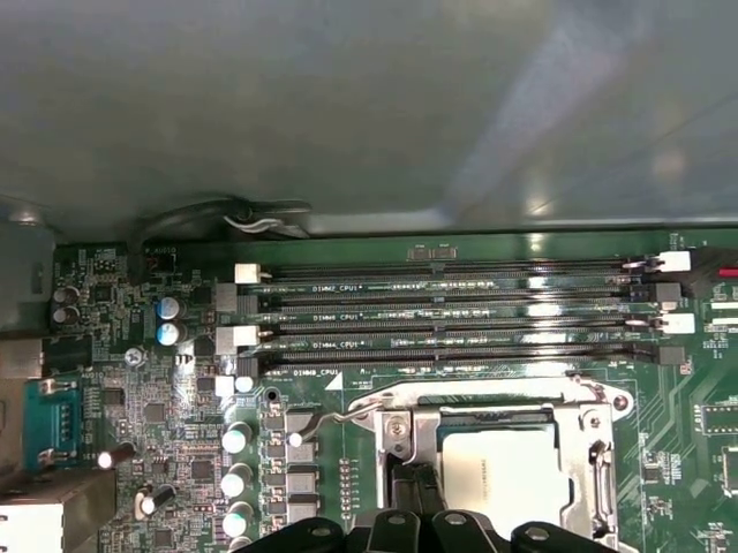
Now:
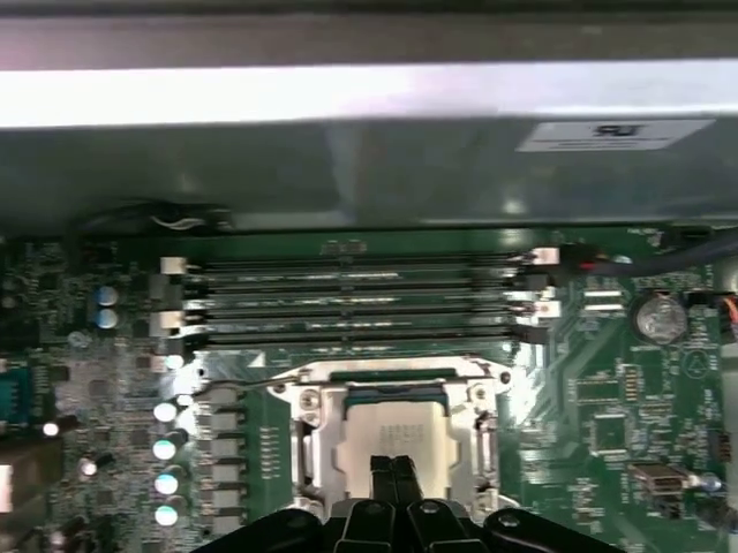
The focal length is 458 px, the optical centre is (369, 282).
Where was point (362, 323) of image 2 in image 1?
[455, 339]
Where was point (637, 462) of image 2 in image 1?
out of view
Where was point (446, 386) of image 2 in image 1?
[555, 412]
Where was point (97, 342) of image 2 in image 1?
[154, 361]
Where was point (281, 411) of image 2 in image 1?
[363, 441]
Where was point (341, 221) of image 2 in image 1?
[437, 223]
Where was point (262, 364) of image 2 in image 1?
[340, 386]
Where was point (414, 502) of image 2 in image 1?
on the gripper
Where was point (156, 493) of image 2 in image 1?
[220, 534]
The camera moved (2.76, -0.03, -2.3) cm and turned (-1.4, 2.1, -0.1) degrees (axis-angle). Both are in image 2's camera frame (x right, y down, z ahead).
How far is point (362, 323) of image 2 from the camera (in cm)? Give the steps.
Match in image 1: (455, 339)
Lens distortion: small
Without the rotation = (455, 339) rotated by (1.4, -2.1, 0.1) degrees = (437, 327)
Disparity in x = 437 - 362 = 75 px
Pixels from centre = 437 - 369 = 68 px
Depth = (focal length × move right - pixels from centre × move ahead) / disparity = (458 × 2.76 - 68 × (-2.3)) / 75 = (1264.08 - (-156.4)) / 75 = 1420.48 / 75 = 18.9 cm
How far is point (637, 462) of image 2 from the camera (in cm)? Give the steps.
Match in image 1: out of view, so can't triangulate
Estimated depth ≈ 19.3 cm
